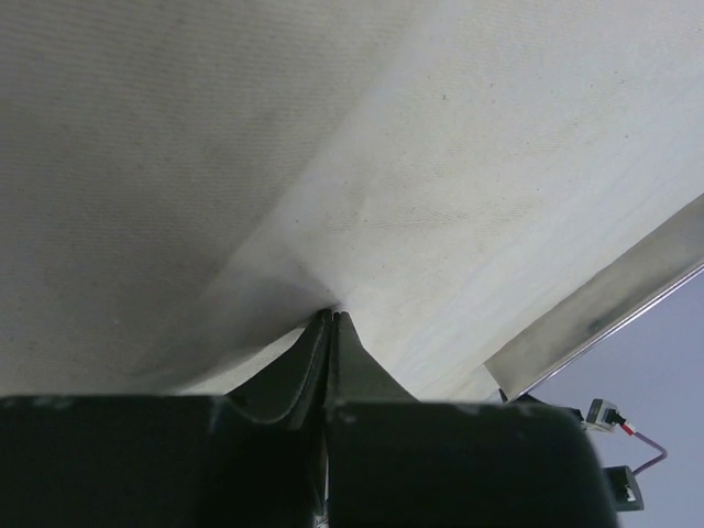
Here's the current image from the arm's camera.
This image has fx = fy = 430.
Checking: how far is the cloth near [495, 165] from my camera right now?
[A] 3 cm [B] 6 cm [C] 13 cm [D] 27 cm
[C] 13 cm

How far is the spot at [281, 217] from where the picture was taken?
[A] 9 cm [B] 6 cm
[A] 9 cm

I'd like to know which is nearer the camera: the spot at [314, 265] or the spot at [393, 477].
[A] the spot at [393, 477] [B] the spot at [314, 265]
[A] the spot at [393, 477]

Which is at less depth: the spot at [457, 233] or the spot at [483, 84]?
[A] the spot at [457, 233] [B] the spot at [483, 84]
[B] the spot at [483, 84]

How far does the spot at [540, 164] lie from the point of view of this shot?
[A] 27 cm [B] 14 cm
[B] 14 cm

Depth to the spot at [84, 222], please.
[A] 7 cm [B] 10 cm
[A] 7 cm

